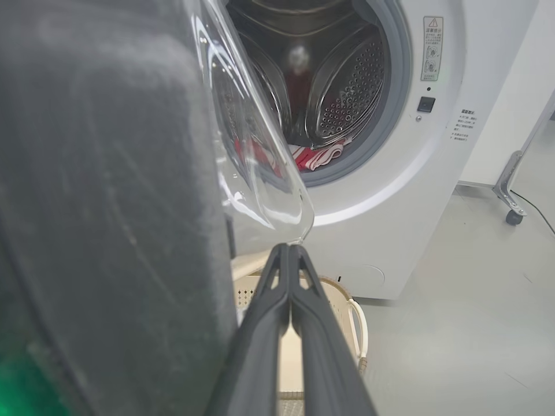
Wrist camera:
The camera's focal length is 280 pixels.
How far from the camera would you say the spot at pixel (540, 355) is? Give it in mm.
Roughly 578 mm.
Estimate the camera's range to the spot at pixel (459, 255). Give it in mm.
The spot at pixel (459, 255) sits about 847 mm away.
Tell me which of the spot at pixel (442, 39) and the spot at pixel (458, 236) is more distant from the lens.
I think the spot at pixel (458, 236).
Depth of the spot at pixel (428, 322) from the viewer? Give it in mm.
Roughly 637 mm.
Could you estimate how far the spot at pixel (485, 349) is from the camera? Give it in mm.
Somewhere near 587 mm.
